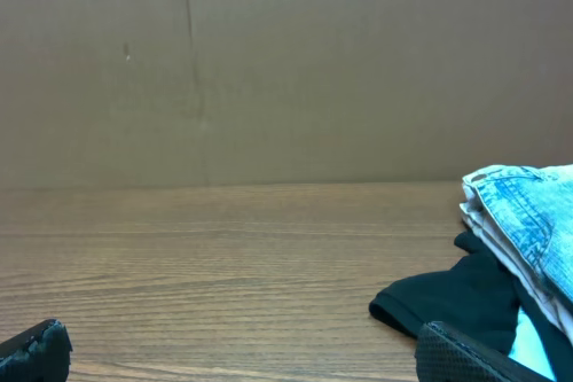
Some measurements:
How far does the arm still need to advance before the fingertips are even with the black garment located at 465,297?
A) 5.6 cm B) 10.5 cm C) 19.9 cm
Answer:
C) 19.9 cm
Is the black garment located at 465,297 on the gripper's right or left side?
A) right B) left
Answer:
A) right
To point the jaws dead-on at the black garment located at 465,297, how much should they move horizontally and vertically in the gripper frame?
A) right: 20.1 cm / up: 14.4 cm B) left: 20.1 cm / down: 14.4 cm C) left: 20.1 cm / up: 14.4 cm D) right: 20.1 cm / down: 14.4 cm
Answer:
D) right: 20.1 cm / down: 14.4 cm
